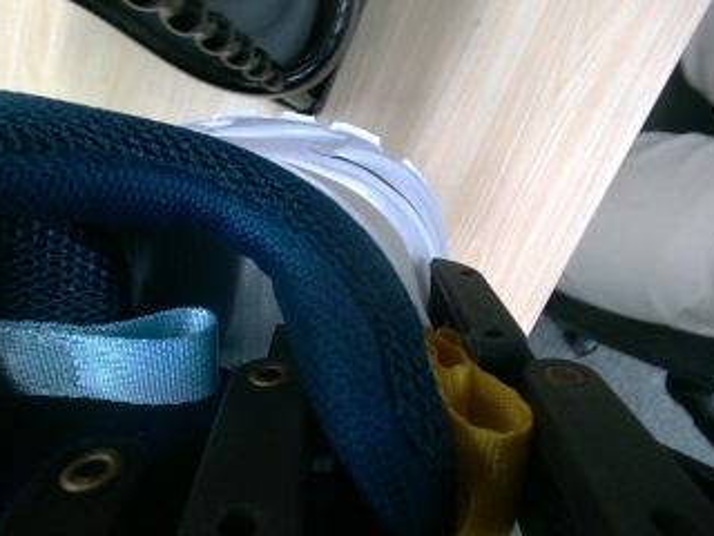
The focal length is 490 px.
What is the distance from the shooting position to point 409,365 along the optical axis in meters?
0.067

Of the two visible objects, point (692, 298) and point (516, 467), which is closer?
point (516, 467)

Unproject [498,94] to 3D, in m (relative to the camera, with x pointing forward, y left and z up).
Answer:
(0.386, -0.112, 0.137)

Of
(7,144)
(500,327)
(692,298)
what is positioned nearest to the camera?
(7,144)

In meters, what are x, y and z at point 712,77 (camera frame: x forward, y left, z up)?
(0.509, -0.370, 0.198)

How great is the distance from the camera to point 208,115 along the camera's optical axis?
1.336ft

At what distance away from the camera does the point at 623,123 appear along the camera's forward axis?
0.383m

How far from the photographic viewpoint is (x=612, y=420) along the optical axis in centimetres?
6.3

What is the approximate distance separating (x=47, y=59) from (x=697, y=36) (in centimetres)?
61.8

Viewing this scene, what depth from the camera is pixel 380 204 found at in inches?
4.02

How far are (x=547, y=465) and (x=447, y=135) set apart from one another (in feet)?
1.187

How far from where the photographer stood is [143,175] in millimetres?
65

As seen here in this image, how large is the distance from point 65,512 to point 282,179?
48 mm

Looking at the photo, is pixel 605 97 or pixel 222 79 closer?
pixel 222 79

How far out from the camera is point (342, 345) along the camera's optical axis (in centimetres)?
6.5

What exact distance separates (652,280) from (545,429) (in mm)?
513

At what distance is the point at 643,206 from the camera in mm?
486
